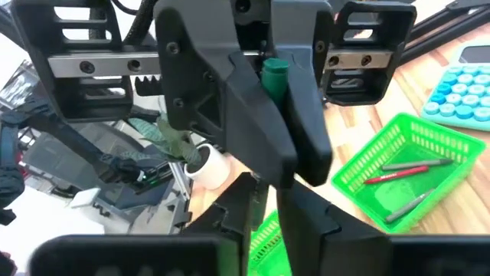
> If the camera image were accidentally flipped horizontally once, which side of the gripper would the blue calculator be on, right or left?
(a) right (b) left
(b)
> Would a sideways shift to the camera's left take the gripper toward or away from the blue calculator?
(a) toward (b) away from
(b)
